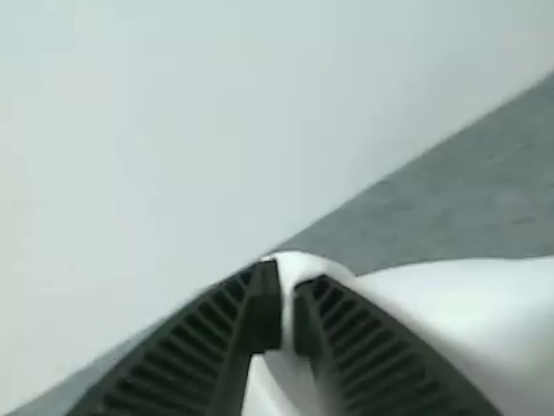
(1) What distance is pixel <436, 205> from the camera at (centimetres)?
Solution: 49.8cm
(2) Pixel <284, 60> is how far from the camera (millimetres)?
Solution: 484mm
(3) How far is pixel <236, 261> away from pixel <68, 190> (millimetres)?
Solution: 171mm
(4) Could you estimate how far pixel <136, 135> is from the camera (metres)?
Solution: 0.487m
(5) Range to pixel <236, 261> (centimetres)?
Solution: 57.8cm
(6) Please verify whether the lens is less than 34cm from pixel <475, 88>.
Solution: nope
